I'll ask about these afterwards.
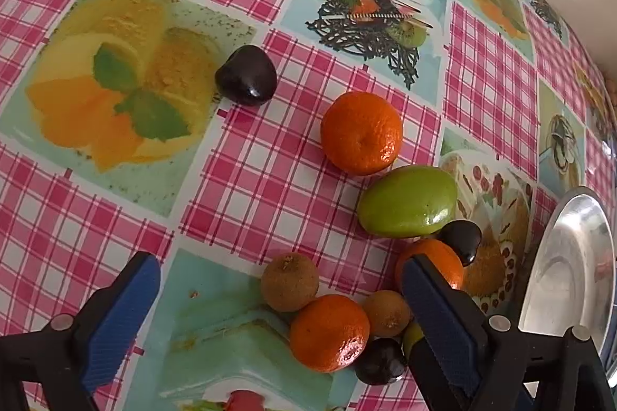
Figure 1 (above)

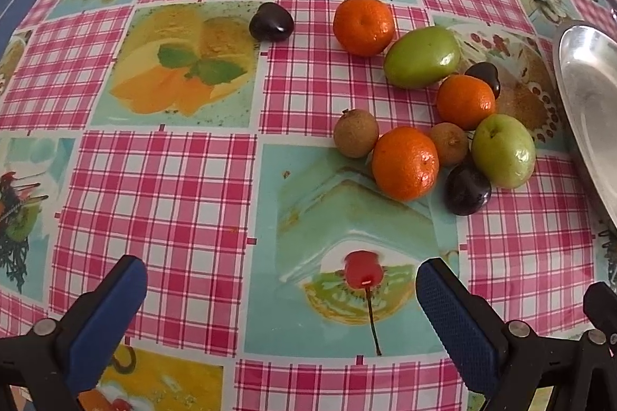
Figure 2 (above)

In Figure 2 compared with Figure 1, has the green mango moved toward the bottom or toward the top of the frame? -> toward the top
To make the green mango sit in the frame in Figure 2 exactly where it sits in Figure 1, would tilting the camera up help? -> yes
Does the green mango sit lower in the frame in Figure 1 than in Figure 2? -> yes
